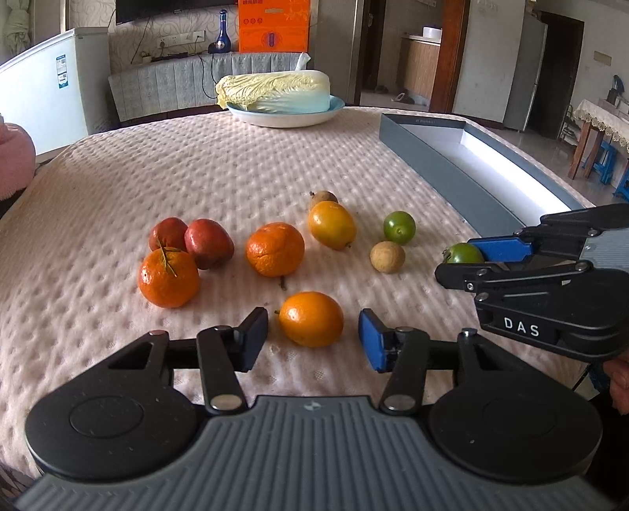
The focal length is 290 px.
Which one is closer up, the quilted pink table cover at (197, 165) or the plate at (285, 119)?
The quilted pink table cover
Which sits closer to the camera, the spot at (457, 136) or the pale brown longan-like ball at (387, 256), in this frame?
The pale brown longan-like ball at (387, 256)
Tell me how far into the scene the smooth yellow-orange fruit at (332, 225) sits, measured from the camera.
21.0 cm
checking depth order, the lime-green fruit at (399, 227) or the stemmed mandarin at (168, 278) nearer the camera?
The stemmed mandarin
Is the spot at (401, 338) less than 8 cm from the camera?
No
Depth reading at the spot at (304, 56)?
146.4 cm
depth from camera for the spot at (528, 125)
295.7 cm
